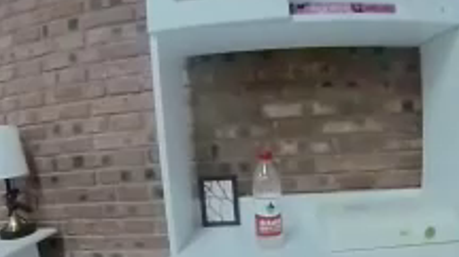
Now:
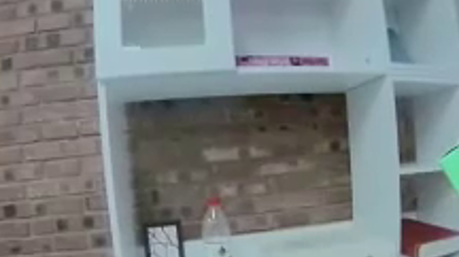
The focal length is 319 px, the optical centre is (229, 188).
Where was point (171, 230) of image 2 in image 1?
[226, 185]
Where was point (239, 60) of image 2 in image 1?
[293, 8]
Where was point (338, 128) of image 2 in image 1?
[412, 85]
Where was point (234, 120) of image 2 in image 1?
[298, 74]
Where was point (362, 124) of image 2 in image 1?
[436, 81]
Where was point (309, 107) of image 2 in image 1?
[380, 61]
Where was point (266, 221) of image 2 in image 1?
[328, 182]
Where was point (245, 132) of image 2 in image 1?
[309, 88]
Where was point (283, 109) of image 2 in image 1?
[350, 63]
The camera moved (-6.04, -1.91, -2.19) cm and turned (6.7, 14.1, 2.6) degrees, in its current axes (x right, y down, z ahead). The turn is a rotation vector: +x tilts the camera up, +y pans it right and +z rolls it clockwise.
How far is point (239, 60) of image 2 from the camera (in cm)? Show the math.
Match in image 1: (293, 8)
Lens distortion: too large to triangulate
Depth by eye ≈ 70.6 cm
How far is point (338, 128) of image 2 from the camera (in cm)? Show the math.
Match in image 1: (412, 85)
Lens distortion: too large to triangulate
Depth by eye ≈ 107.7 cm
